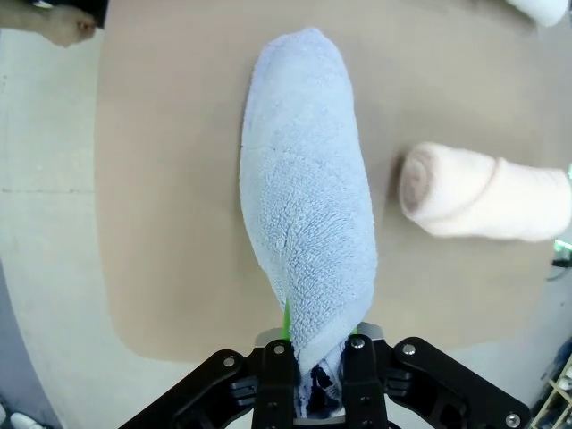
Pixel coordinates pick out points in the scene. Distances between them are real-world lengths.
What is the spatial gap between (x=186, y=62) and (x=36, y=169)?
1241 millimetres

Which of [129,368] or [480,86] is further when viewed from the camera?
[129,368]

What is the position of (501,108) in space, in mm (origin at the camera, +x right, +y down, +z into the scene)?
(251, -126, 298)

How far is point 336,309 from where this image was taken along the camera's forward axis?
0.11 m

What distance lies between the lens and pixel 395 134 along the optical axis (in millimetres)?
295

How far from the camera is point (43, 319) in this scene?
4.031 feet

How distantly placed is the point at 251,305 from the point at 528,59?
0.45m

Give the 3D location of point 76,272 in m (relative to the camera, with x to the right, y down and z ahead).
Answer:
(-0.896, 0.235, 1.184)

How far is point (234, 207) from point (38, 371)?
1914 millimetres

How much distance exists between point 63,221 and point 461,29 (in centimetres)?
141.8

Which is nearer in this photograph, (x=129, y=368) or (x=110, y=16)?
(x=110, y=16)

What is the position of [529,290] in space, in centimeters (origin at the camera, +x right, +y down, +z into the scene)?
(36.8, 11.0, 37.7)

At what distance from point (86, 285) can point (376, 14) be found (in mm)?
1425

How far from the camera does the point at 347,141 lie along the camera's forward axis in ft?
0.49

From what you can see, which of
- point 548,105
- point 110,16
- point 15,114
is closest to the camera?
point 110,16

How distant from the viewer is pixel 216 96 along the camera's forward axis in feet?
0.88

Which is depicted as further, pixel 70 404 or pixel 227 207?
pixel 70 404

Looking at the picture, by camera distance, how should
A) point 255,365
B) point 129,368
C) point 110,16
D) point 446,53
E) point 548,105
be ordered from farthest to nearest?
1. point 129,368
2. point 548,105
3. point 446,53
4. point 110,16
5. point 255,365

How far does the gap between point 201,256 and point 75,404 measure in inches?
74.86

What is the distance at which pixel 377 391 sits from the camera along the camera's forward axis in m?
0.08

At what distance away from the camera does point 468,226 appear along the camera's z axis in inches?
9.89

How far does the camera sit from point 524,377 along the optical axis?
1711 mm

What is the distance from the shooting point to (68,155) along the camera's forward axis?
1065 millimetres
